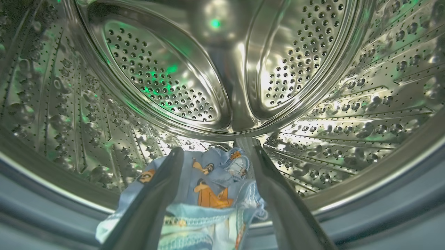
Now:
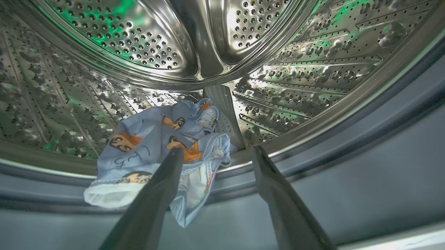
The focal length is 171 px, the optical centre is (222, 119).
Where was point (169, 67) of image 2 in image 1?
[204, 119]
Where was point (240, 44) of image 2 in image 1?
[271, 102]
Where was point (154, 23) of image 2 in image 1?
[198, 82]
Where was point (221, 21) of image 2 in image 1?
[256, 83]
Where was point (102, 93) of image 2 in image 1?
[141, 136]
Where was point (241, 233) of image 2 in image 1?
out of view
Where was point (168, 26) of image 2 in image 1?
[209, 85]
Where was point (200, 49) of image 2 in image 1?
[234, 106]
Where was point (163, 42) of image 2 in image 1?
[202, 98]
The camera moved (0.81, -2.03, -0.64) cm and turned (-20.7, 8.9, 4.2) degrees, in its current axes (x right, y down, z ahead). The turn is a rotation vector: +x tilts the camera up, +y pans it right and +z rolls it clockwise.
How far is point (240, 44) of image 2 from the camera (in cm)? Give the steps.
In image 1: (271, 102)
Lens distortion: small
With the camera's turn undone = (271, 102) rotated by (20.7, -8.9, -4.2) degrees = (243, 33)
Parallax in y = 33 − 44 = -11 px
Pixels from centre = 33 − 119 = -86 px
Depth = (focal length × move down − pixels from centre × move ahead) / parallax = (171 × (-2.03) − (-86) × (-0.64)) / (-11) = (-347.13 − 55.04) / (-11) = -402.17 / (-11) = 36.6 cm
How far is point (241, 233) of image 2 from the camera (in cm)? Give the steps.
In image 1: out of view, so can't triangulate
Depth by eye ≈ 13.9 cm
